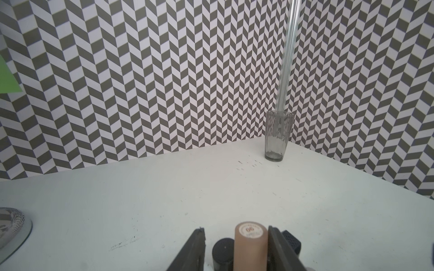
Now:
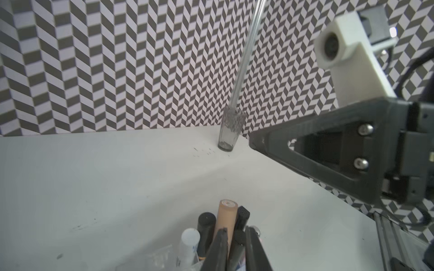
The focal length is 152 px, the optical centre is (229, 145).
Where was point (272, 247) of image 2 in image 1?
out of view
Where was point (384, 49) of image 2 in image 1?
moved
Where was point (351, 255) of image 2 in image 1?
out of view
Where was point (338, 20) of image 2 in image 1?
moved
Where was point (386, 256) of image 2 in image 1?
out of view
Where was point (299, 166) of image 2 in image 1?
moved
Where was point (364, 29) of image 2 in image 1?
out of view
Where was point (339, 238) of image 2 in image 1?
out of view
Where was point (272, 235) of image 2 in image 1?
out of view
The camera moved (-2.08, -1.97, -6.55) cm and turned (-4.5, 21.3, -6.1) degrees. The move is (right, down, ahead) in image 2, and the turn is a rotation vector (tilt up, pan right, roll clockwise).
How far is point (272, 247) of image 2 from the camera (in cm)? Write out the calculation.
In image 1: out of view, so can't triangulate
Estimated depth ≈ 28.9 cm
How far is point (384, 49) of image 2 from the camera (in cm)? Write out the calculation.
In image 1: it moved, so can't triangulate
Estimated depth ≈ 12.9 cm
